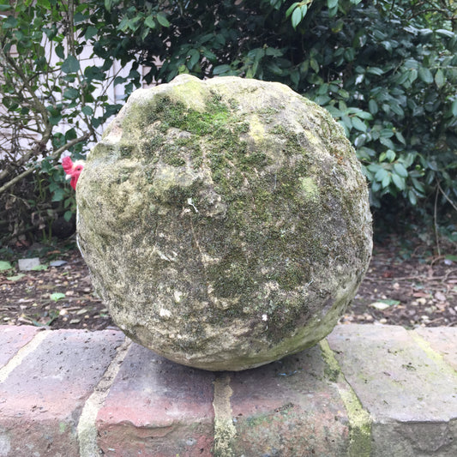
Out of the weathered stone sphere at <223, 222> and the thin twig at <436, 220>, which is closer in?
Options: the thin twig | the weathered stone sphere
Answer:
the weathered stone sphere
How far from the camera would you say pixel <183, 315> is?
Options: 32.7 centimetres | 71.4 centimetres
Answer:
71.4 centimetres
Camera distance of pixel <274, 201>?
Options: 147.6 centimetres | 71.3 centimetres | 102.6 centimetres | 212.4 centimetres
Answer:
71.3 centimetres
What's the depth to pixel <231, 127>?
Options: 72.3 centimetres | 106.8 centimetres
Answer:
72.3 centimetres
